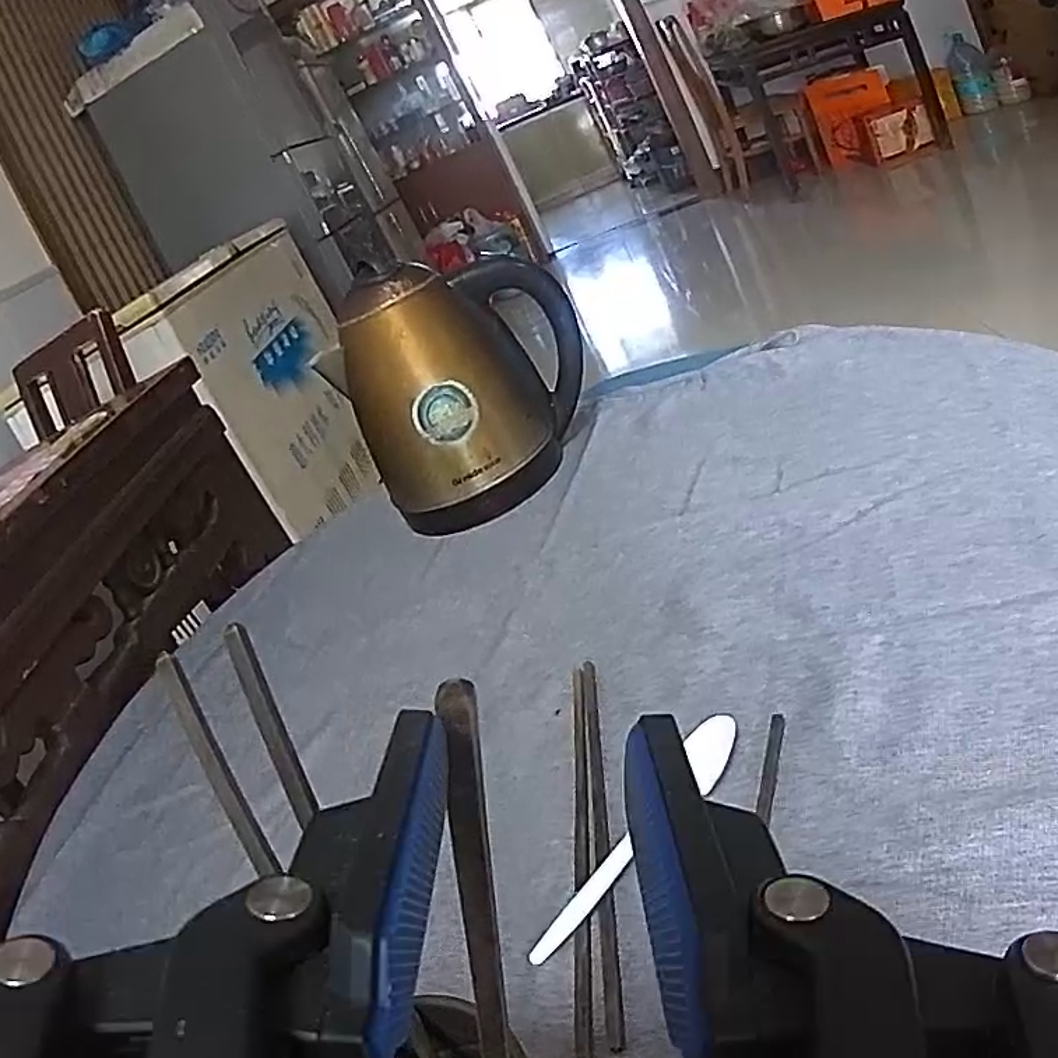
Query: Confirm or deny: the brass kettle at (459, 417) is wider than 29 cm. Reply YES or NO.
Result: NO
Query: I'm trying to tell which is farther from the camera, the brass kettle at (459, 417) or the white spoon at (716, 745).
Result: The brass kettle
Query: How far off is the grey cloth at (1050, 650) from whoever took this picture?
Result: 33.9 cm
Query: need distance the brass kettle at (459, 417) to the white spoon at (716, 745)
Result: 37.7 cm
